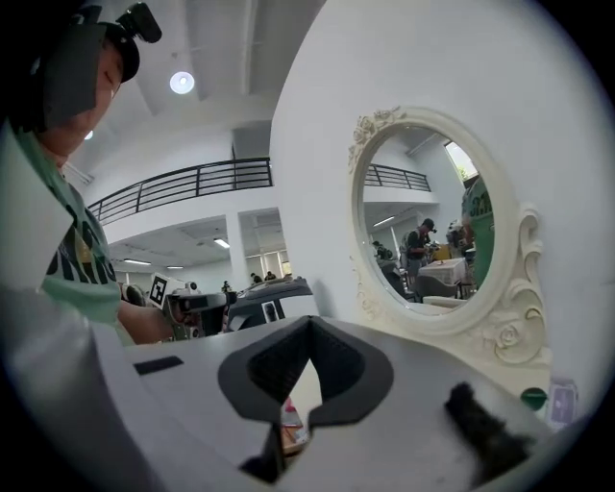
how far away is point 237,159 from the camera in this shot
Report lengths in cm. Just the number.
364.8
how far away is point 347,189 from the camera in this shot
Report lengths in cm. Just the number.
59.2
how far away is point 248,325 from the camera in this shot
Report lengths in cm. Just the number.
77.6
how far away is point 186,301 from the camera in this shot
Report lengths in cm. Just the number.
21.6
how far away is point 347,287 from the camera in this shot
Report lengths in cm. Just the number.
77.7
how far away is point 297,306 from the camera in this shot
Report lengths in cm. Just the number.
90.5
